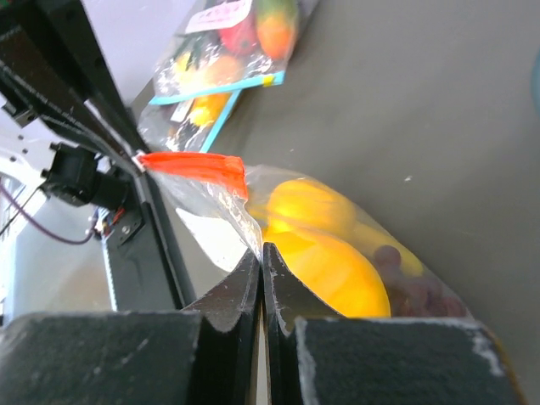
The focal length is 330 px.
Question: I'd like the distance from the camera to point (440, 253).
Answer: About 297 millimetres from the camera.

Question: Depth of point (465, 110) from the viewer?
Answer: It's about 323 millimetres away.

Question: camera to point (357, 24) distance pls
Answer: Approximately 440 millimetres.

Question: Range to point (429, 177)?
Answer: 323 millimetres or so.

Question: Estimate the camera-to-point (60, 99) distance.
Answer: It's roughly 212 millimetres from the lens.

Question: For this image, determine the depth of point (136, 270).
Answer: Roughly 541 millimetres.

